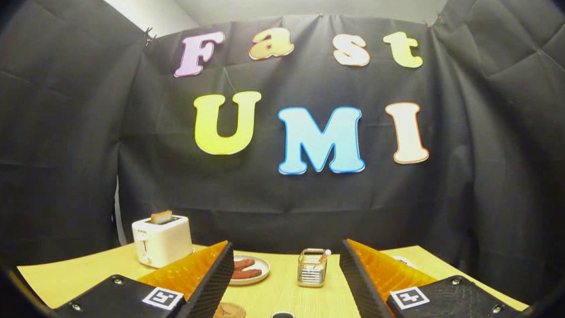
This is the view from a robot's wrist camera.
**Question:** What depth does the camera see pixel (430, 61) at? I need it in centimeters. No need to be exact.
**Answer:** Roughly 79 centimeters

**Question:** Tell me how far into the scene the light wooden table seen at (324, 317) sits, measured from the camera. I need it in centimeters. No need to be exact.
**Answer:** Roughly 33 centimeters

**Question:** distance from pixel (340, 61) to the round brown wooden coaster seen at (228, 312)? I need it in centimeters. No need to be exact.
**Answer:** Roughly 109 centimeters

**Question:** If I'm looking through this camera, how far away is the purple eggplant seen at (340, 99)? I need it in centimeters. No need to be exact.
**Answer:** Not in view

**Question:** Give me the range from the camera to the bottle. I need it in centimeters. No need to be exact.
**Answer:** Not visible

